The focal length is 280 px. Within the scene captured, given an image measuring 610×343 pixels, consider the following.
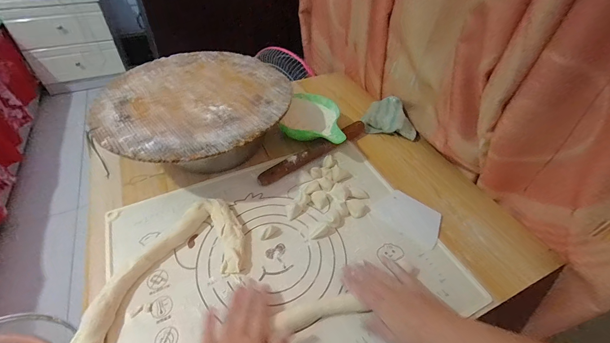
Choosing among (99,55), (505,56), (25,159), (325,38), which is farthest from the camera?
(99,55)

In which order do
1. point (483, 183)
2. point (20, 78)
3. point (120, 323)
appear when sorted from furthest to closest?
point (20, 78) > point (483, 183) > point (120, 323)

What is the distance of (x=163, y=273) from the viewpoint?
1.399 feet

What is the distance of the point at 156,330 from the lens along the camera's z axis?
373mm

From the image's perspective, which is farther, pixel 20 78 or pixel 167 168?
pixel 20 78

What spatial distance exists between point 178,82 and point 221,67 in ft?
0.33

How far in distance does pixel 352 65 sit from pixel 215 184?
0.53 metres

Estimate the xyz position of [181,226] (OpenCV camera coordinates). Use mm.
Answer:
(-203, 90, 460)

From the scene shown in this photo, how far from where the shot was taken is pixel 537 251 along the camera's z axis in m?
0.49

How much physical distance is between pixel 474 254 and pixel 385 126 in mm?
332

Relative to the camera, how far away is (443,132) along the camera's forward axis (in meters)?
0.58

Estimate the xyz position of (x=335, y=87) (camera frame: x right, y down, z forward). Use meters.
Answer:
(0.086, -0.241, 0.821)

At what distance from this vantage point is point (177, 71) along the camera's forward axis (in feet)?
1.97

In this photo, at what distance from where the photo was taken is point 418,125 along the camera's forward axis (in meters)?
0.68

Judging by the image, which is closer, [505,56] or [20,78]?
[505,56]

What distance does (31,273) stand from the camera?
0.95 m

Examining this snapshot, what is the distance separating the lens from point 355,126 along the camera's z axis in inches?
26.42

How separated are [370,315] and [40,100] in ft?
6.88

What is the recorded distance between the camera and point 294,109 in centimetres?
68.1

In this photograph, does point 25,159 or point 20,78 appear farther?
point 20,78

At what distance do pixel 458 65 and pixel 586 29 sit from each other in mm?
192

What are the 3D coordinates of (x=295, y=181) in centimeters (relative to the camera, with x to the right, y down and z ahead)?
(-1.9, 2.0, 55.5)

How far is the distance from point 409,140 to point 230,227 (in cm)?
44.9
